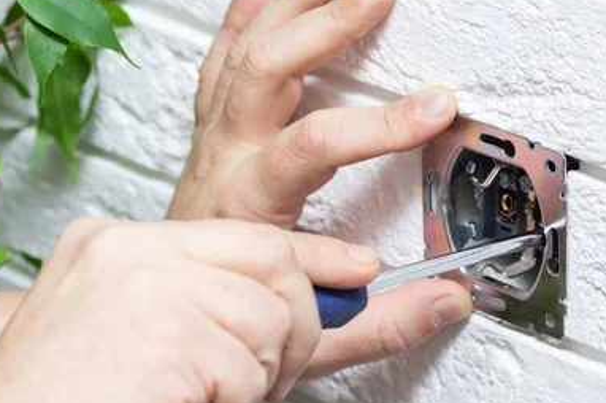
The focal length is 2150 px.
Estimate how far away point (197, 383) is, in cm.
62.4
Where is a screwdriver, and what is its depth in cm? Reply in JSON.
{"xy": [419, 270], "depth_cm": 70.7}
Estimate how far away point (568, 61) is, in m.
0.705
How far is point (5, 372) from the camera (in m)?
0.631
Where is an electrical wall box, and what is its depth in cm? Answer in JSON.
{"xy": [498, 210], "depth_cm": 76.0}
